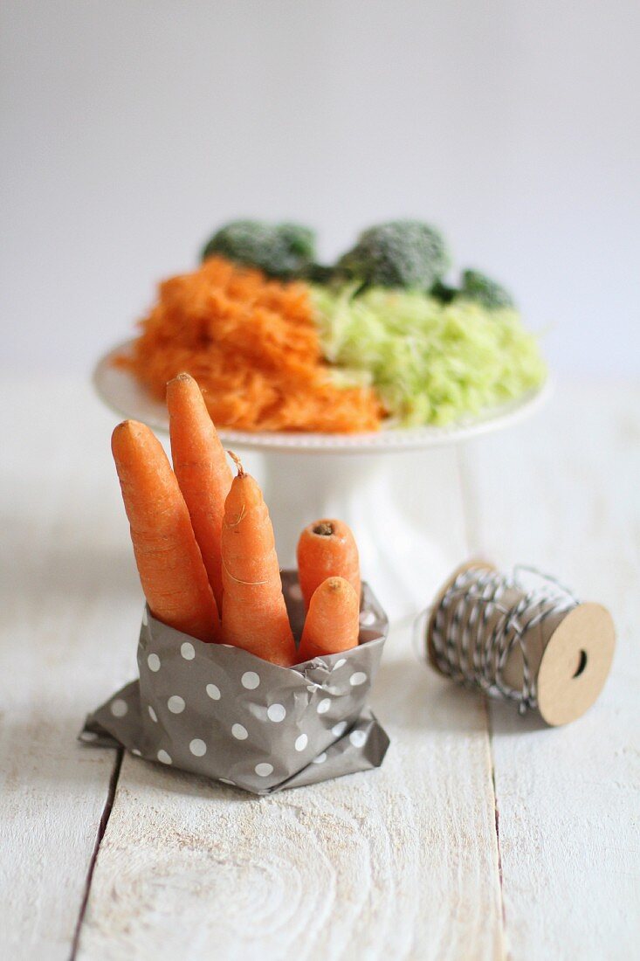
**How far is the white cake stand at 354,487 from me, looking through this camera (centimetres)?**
93 centimetres

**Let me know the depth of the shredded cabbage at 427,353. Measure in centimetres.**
89 centimetres

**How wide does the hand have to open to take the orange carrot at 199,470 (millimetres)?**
25 millimetres

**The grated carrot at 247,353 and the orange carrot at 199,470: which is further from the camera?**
the grated carrot

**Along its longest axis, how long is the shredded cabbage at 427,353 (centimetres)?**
13 centimetres

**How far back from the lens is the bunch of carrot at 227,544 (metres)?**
0.73 metres

